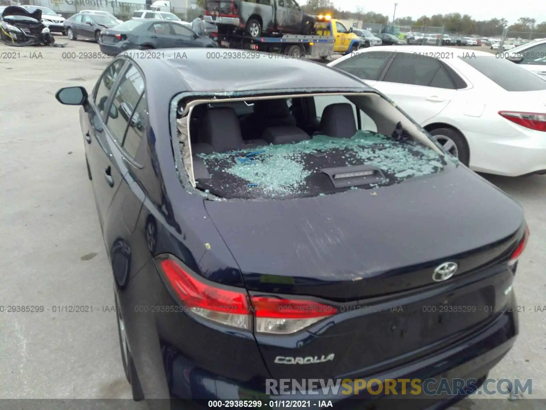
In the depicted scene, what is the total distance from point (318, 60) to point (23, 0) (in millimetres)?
33184

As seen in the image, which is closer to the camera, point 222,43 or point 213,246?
point 213,246

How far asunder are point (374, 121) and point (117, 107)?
1726 millimetres

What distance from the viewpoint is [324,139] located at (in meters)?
2.67

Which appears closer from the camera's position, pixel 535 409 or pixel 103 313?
pixel 535 409

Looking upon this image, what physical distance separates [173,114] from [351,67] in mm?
4711

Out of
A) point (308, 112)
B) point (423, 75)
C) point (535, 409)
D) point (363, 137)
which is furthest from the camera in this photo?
point (423, 75)

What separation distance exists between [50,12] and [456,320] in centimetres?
2997

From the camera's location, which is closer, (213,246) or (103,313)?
(213,246)

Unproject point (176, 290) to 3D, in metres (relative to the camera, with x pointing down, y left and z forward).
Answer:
(0.30, 0.34, 1.48)

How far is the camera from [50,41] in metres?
19.0

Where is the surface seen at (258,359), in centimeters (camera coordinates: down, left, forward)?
(51, 5, 140)

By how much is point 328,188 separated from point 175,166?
692mm

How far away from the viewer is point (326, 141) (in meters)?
2.63

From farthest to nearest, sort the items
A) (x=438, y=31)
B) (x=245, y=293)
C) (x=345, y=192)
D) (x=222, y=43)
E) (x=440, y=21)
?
(x=440, y=21) → (x=438, y=31) → (x=222, y=43) → (x=345, y=192) → (x=245, y=293)

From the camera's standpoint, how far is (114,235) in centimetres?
214

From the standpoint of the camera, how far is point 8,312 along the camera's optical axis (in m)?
2.75

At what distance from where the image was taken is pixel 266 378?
1.41 metres

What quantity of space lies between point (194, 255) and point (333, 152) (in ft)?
4.09

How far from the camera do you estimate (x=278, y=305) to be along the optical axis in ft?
4.53

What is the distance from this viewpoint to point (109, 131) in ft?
9.06

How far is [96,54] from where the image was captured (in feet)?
56.7

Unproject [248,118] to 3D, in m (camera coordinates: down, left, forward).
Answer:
(-0.64, 0.18, 3.11)
